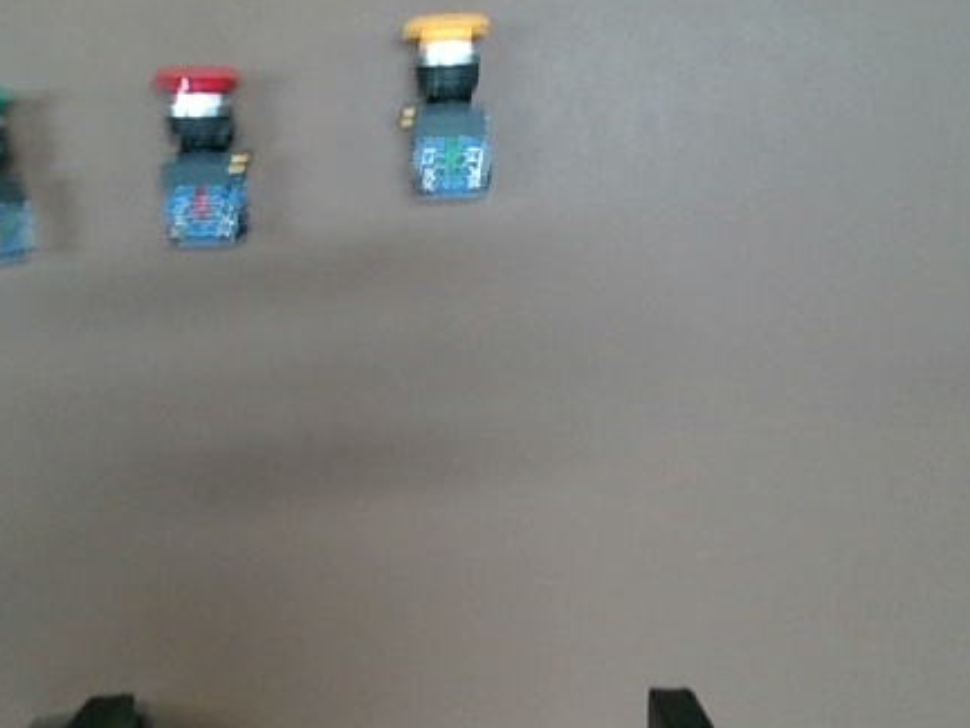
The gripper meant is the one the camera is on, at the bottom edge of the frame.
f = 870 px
the red-capped button along-axis offset from the gripper tips (cm): 25
the red-capped button lateral side relative to the gripper: left
the red-capped button up/down from approach axis (gripper frame) (cm): 17 up
